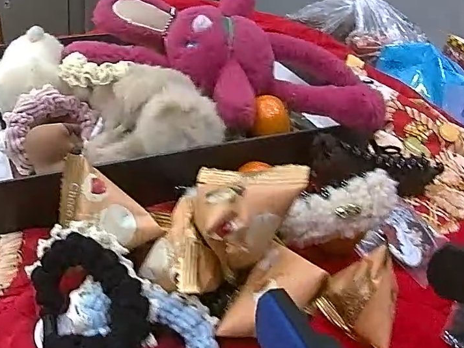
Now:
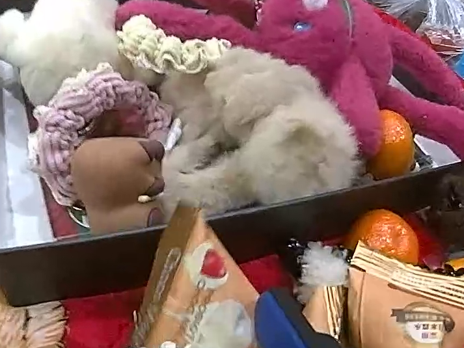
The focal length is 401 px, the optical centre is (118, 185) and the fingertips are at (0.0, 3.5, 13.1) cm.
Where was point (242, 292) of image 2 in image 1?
[123, 201]
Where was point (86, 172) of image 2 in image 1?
[32, 145]
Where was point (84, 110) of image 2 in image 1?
[33, 111]
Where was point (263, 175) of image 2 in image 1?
[148, 140]
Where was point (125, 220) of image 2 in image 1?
[56, 170]
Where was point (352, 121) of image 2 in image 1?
[222, 101]
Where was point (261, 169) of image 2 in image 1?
[147, 136]
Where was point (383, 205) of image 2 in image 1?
[256, 159]
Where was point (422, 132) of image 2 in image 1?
[306, 109]
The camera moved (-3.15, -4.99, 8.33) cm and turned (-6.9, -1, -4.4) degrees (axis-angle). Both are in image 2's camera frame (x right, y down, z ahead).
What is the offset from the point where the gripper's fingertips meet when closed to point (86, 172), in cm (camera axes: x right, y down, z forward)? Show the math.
Match in image 1: (32, 145)
Lens distortion: small
Corrected for the turn = (32, 145) rotated by (6.9, 1, 4.4) degrees = (43, 89)
Parallax in y = 89 - 172 = -83 px
Pixels from centre = 89 - 185 = -96 px
Depth = (focal length * move down - pixels from centre * move ahead) / parallax = (401 * (-4.99) - (-96) * 8.33) / (-83) = (-2000.99 - (-799.68)) / (-83) = -1201.31 / (-83) = 14.5 cm
Right of the camera = (x - centre x) * depth / focal length = (86 - 118) * 14.5 / 401 = -1.2 cm
Down from the camera = (y - centre y) * depth / focal length = (172 - 185) * 14.5 / 401 = -0.5 cm
Offset = (right, down, depth) - fingertips = (-1.2, -0.5, 14.5) - (0.0, 3.5, 13.1) = (-1.2, -4.0, 1.4) cm
Would the fingertips close on that exact spot? no
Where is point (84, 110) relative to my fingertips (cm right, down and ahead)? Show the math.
Match in image 1: (33, 111)
Lens distortion: small
Corrected for the turn = (33, 111) rotated by (6.9, 1, 4.4) degrees = (46, 54)
Parallax in y = 54 - 110 = -56 px
Pixels from centre = 54 - 185 = -131 px
Depth = (focal length * move down - pixels from centre * move ahead) / parallax = (401 * (-4.99) - (-131) * 8.33) / (-56) = (-2000.99 - (-1091.23)) / (-56) = -909.76 / (-56) = 16.2 cm
Right of the camera = (x - centre x) * depth / focal length = (84 - 118) * 16.2 / 401 = -1.4 cm
Down from the camera = (y - centre y) * depth / focal length = (110 - 185) * 16.2 / 401 = -3.0 cm
Offset = (right, down, depth) - fingertips = (-1.4, -3.0, 16.2) - (0.0, 3.5, 13.1) = (-1.4, -6.5, 3.1) cm
Would the fingertips close on that exact spot? no
